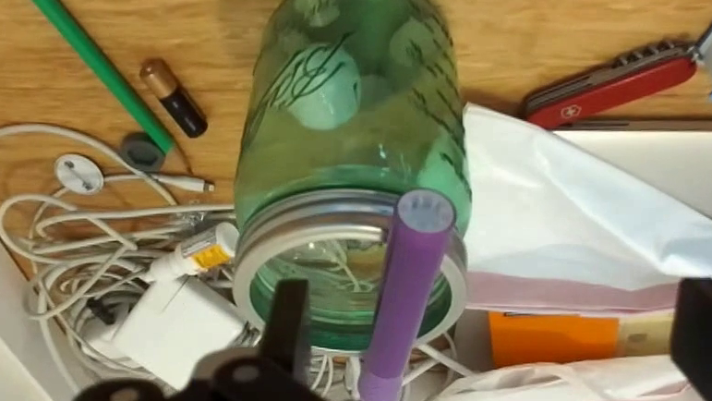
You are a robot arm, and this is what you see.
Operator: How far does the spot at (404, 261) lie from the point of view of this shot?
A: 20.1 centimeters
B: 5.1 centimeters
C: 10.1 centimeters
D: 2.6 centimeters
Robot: A
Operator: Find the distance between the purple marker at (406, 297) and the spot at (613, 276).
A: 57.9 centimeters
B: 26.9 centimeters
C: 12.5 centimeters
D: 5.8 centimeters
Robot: B
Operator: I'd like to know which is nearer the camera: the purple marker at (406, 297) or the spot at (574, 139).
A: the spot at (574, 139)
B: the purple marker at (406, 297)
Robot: B
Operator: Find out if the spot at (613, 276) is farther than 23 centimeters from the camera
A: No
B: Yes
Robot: B
